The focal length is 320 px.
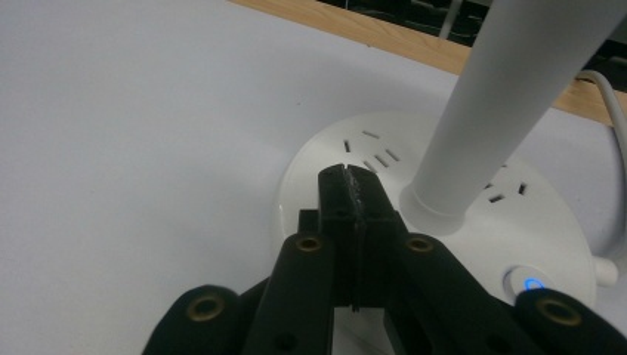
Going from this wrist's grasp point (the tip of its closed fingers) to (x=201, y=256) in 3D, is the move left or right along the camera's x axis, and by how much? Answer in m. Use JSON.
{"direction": "left", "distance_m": 0.055}

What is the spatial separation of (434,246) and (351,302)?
0.080 feet

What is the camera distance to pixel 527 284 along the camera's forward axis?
0.336 ft

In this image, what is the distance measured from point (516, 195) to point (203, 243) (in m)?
0.130

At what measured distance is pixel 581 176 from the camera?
18.0 cm

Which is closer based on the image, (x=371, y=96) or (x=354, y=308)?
(x=354, y=308)

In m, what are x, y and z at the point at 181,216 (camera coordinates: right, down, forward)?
(-0.059, 0.018, 0.144)

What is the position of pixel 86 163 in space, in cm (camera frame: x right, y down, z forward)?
(-11.3, -0.7, 15.9)

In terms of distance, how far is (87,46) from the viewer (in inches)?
8.89

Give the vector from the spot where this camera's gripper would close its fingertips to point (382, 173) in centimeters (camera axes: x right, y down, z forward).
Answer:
(1.9, -0.8, 1.6)

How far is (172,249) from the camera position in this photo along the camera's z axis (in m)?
0.134

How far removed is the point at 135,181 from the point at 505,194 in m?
0.164

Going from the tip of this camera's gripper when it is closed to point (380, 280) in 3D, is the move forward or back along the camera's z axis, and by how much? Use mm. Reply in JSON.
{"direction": "back", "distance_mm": 36}

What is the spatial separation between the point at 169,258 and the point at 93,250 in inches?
1.23

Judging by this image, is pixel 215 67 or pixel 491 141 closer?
pixel 491 141

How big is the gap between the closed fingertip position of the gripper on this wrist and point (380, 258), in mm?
39

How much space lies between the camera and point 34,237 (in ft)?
0.434

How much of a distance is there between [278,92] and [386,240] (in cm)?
15.5

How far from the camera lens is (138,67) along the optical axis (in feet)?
0.704

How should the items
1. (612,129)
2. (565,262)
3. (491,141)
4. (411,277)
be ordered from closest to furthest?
(411,277)
(491,141)
(565,262)
(612,129)

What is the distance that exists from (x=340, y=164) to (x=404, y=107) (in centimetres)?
10.2

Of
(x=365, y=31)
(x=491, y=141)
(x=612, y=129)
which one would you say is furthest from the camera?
(x=365, y=31)

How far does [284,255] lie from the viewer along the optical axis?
6.8 centimetres

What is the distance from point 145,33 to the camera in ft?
0.796

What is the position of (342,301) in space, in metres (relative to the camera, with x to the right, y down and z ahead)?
(0.007, 0.030, 0.079)

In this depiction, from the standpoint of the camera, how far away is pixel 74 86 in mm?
197

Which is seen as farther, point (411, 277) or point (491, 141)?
point (491, 141)
